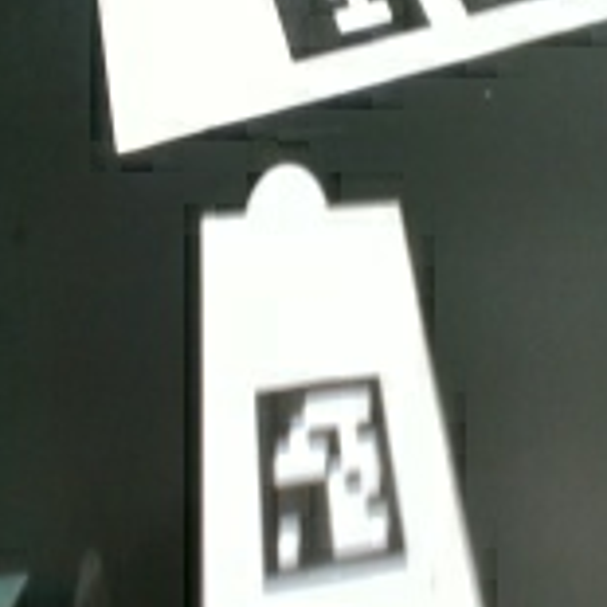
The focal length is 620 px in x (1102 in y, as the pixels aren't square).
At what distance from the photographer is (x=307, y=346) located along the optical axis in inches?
3.95

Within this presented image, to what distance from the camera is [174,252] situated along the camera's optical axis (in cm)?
15.7

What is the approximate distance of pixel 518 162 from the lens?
0.17 metres

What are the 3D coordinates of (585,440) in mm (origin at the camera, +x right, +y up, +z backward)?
(63, -17, -135)

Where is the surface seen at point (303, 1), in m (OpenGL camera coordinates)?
(0.000, 0.056, -0.205)

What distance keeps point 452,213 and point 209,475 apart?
9.7 centimetres

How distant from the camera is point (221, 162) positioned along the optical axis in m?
0.17

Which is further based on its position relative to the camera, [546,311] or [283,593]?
[546,311]

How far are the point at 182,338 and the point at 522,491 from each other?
3.09 inches

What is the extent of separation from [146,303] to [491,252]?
0.286 feet

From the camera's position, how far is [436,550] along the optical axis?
8.5cm

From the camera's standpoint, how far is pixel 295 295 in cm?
10.5

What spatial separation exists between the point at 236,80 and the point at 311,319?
0.09 metres

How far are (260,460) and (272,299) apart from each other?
0.02m

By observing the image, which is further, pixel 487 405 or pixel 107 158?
pixel 107 158

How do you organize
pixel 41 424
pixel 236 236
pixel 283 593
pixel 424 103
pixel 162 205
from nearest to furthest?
pixel 283 593
pixel 236 236
pixel 41 424
pixel 162 205
pixel 424 103

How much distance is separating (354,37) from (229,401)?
0.394 ft

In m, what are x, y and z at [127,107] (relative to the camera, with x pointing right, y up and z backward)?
(-0.050, 0.031, -0.179)

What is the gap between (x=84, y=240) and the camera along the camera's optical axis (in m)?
0.16

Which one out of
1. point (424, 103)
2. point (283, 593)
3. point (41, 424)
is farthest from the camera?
point (424, 103)

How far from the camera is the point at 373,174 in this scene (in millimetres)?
171

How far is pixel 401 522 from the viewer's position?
87 millimetres

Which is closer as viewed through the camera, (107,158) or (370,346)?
(370,346)
